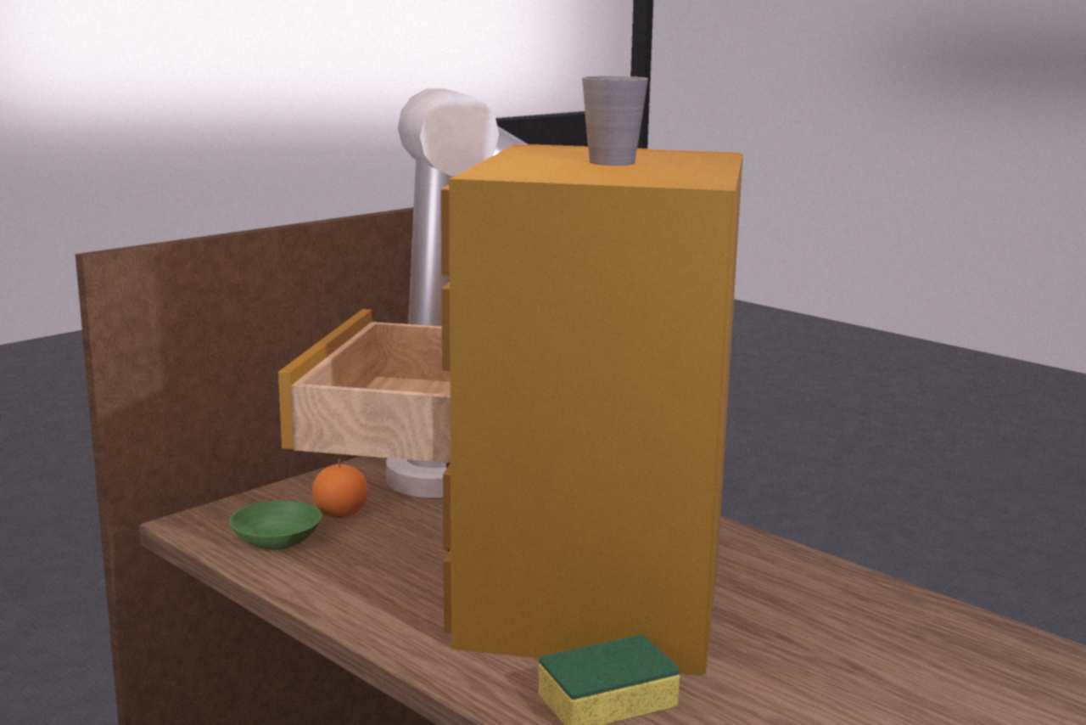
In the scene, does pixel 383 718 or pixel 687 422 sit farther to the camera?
pixel 383 718

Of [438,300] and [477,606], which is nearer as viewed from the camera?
[477,606]

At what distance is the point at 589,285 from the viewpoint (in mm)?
1140

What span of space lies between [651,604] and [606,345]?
0.267m

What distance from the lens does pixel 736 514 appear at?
150.71 inches

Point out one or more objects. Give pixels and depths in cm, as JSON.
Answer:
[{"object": "sponge", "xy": [608, 682], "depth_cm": 114.0}, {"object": "cup", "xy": [613, 117], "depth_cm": 122.6}]

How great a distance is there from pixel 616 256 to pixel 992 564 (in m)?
2.765

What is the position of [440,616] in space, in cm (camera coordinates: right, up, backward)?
(-11.1, -27.5, -133.9)

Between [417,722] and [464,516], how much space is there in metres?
1.002

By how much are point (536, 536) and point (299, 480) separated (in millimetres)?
587

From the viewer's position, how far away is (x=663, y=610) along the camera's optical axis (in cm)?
121.8

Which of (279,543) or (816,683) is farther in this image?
(279,543)

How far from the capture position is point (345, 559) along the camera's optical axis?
1472 millimetres

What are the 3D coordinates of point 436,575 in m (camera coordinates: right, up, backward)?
(-0.124, -0.247, -1.435)

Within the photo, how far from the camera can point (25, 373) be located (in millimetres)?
5105

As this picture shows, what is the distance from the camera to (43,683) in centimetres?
283.3

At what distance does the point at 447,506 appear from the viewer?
4.079 ft

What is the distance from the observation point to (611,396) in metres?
1.166
